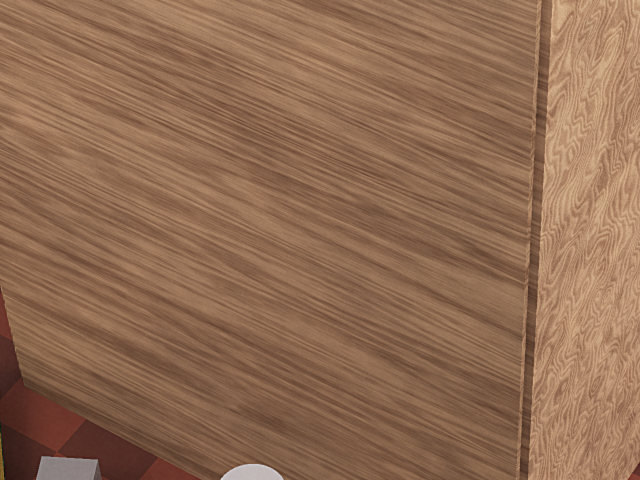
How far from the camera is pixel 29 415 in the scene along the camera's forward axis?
131.7 cm

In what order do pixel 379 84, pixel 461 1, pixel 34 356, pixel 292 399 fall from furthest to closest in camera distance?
1. pixel 34 356
2. pixel 292 399
3. pixel 379 84
4. pixel 461 1

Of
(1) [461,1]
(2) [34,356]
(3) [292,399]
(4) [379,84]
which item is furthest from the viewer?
(2) [34,356]

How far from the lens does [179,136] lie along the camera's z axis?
1.051 metres

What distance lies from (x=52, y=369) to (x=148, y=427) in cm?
7.2

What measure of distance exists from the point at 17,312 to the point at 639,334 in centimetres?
37.4

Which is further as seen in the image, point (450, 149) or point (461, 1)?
point (450, 149)

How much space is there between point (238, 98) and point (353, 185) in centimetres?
6.8

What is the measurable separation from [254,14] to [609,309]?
0.262 m

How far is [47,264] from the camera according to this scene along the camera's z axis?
3.978ft

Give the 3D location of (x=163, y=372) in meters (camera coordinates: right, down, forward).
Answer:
(-0.090, 0.076, 1.218)

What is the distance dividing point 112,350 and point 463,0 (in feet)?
1.442

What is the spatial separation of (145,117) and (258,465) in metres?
0.231

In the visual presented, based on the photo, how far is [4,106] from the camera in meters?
1.126

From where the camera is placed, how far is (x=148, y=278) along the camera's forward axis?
1.159 metres

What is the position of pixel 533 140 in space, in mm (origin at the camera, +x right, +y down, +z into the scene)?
(91, -42, 905)

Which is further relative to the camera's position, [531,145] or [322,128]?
[322,128]

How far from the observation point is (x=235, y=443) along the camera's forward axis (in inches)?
48.23

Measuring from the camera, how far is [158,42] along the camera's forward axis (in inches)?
39.73

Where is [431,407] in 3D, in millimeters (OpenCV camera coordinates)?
(57, 85, 1082)

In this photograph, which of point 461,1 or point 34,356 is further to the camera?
point 34,356

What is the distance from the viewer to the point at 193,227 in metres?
1.099

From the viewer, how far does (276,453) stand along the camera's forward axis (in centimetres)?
120.5
